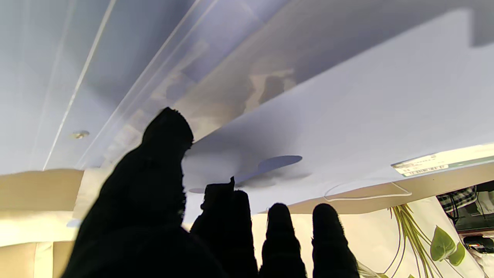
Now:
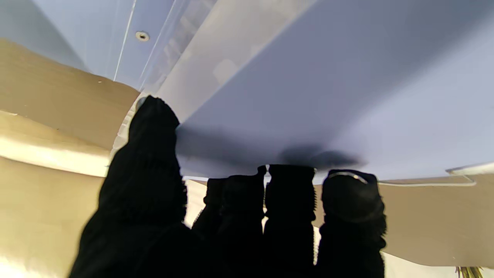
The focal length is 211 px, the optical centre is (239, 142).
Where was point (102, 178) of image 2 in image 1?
[8, 248]
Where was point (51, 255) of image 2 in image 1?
out of view
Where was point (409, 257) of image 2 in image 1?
[350, 212]
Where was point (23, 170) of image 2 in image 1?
out of view
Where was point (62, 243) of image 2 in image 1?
out of view
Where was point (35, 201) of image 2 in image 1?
out of view
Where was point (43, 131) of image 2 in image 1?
out of view
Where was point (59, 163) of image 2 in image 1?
out of view
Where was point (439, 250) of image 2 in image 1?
[369, 203]
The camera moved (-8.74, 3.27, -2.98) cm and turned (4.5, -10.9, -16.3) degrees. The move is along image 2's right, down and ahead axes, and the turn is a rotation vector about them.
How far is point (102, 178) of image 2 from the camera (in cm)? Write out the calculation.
Same point in image 1: (8, 248)
Lens distortion: too large to triangulate
Estimated depth ≈ 50.2 cm
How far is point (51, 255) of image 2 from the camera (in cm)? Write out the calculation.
Same point in image 1: out of view, so can't triangulate
Estimated depth ≈ 40.2 cm
